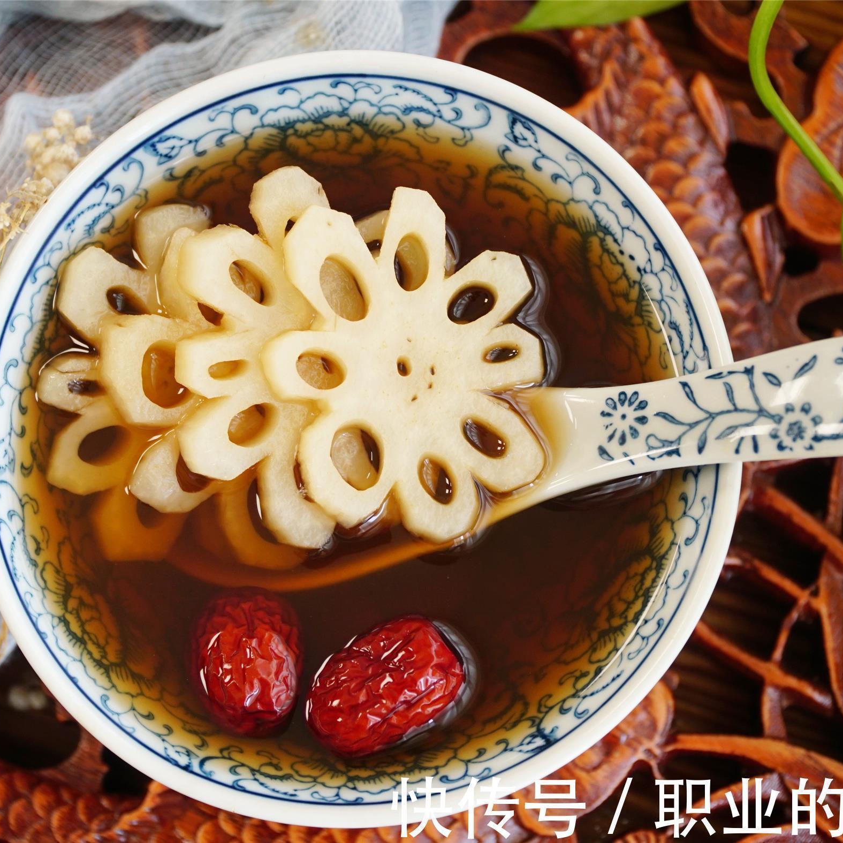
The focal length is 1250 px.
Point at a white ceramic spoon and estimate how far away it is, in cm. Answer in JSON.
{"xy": [718, 427], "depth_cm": 21.6}
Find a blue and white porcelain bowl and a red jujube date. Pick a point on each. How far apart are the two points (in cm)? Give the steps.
Blue and white porcelain bowl: at (344, 133), depth ≈ 24.1 cm
Red jujube date: at (388, 686), depth ≈ 22.4 cm
Gap in the image plane ≈ 10.3 cm
Depth gap = 24.1 − 22.4 = 1.7 cm
Distance = √(gap in the image plane² + depth gap²) = √(10.3² + 1.7²) = 10.4 cm
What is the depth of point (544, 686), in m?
0.232
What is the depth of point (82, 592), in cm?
23.5
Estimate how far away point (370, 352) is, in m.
0.225
